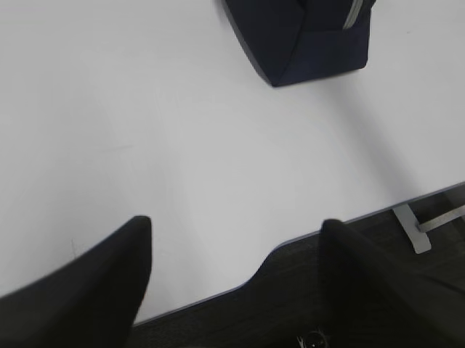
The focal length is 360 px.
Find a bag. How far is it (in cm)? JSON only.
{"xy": [299, 40], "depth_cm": 41.1}
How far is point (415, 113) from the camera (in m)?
0.47
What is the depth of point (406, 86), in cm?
49.6
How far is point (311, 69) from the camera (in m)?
0.47
